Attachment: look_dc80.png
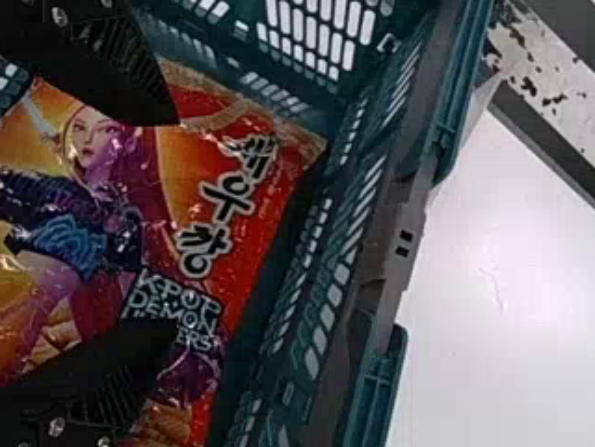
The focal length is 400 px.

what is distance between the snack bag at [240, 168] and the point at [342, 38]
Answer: 0.104 m
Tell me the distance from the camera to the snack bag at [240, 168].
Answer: 0.270 m
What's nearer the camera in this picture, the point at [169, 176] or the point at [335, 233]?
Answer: the point at [335, 233]
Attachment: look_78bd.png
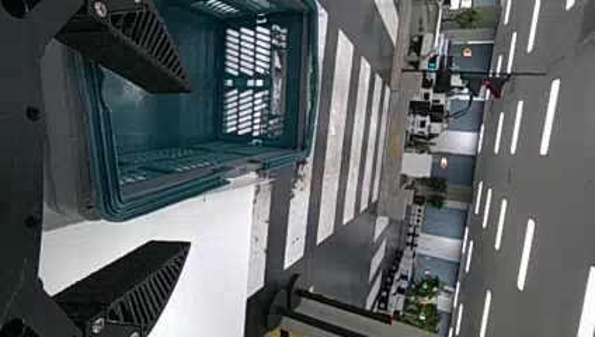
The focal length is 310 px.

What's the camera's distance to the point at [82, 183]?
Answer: 0.172 m
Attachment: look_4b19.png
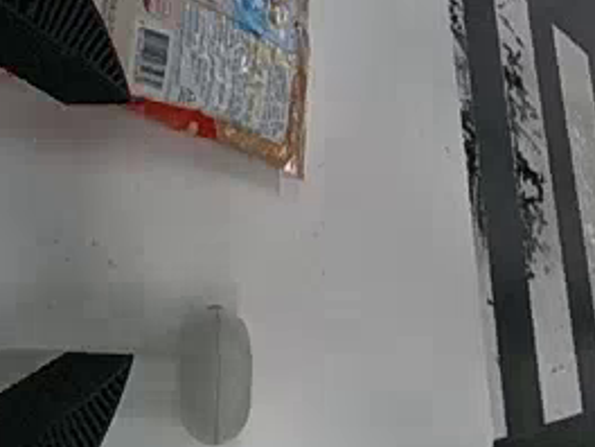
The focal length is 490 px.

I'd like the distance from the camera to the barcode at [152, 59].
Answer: 0.264 m
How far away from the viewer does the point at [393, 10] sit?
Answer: 0.503 m
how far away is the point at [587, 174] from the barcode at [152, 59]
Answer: 3.224 m
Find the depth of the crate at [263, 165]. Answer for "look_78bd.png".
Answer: 0.333 m
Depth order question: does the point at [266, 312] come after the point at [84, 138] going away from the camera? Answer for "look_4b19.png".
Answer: yes
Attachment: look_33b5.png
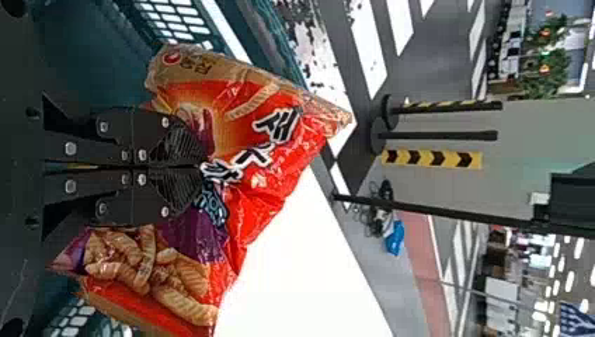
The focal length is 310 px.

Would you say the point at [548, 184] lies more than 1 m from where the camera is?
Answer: yes
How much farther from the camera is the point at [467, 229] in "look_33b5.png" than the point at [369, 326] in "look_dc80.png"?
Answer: 7.028 m
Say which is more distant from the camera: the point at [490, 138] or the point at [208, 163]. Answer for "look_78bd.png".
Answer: the point at [490, 138]
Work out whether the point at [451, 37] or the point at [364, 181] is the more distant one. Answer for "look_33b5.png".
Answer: the point at [451, 37]
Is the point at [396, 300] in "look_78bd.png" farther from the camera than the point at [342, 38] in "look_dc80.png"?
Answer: yes
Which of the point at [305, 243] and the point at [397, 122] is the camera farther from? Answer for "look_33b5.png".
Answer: the point at [397, 122]
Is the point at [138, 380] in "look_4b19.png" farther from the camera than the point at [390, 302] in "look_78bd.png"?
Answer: no
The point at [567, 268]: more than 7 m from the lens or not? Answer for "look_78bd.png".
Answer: no
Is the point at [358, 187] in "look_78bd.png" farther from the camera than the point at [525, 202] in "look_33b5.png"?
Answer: yes
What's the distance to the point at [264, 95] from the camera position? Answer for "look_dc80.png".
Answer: 0.295 m
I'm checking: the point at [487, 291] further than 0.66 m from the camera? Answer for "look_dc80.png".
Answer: no
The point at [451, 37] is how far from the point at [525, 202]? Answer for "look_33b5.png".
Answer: 3.285 m
